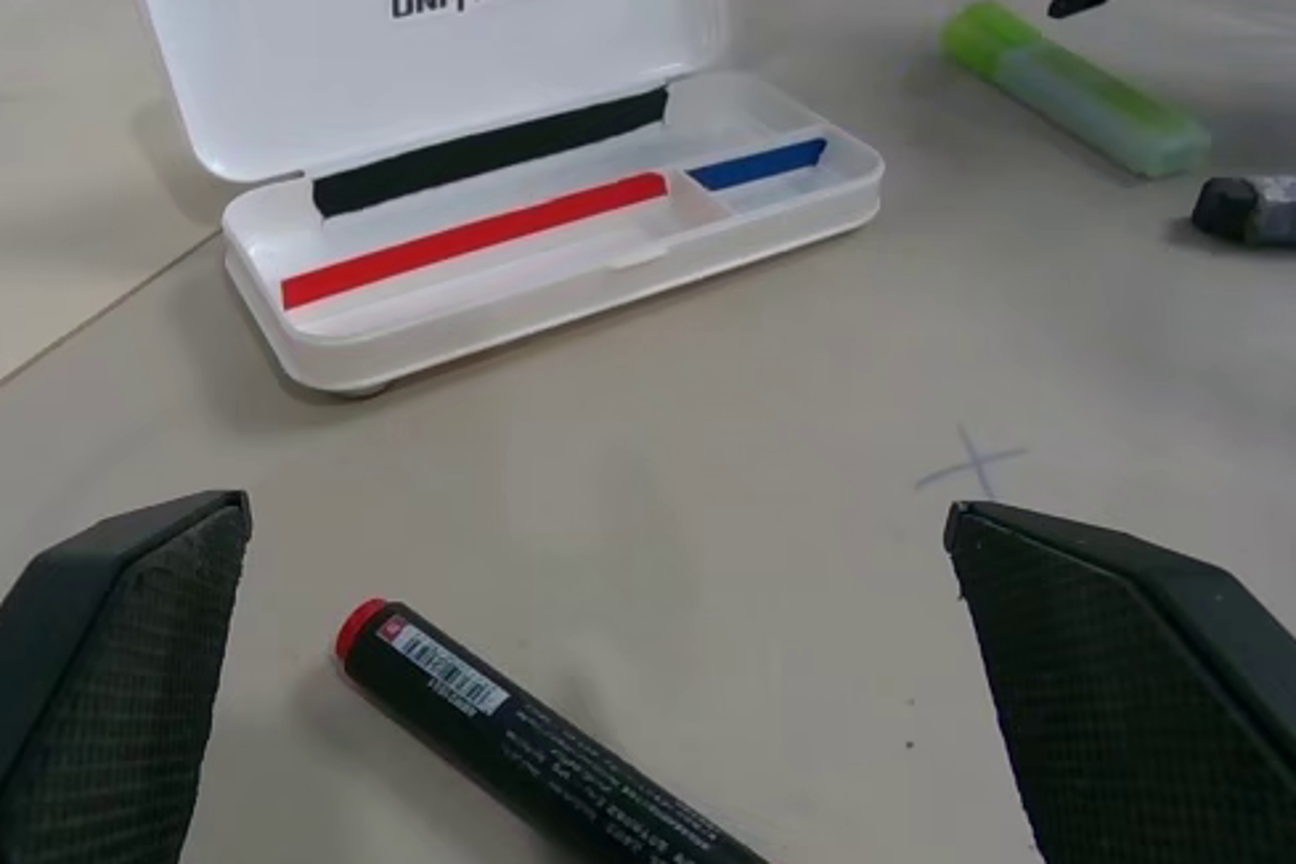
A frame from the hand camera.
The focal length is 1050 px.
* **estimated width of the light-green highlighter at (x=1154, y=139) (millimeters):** 24
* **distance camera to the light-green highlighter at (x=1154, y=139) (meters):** 0.339
